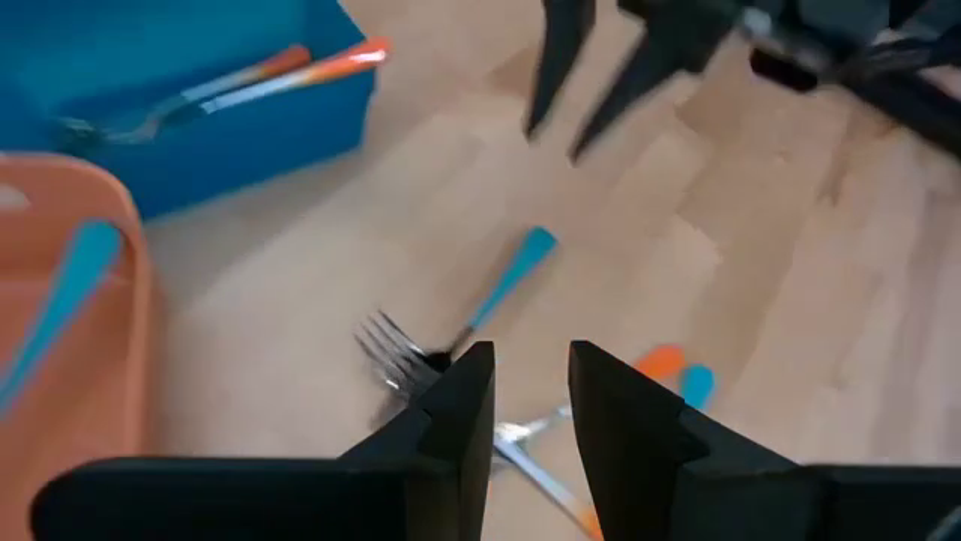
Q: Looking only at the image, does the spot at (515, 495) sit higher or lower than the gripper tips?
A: Lower.
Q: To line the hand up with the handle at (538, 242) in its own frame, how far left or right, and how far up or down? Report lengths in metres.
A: Right by 0.025 metres; down by 0.036 metres.
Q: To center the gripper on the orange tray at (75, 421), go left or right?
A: Left.
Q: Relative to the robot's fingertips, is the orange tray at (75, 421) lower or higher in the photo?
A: Lower.
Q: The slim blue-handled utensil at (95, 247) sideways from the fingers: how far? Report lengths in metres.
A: Left by 0.187 metres.
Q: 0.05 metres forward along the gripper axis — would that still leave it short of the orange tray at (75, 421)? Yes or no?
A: Yes.
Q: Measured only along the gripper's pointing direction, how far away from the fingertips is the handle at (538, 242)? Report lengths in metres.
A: Approximately 0.222 metres.
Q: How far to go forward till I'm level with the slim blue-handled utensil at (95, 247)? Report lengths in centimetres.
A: Approximately 11.2 centimetres.
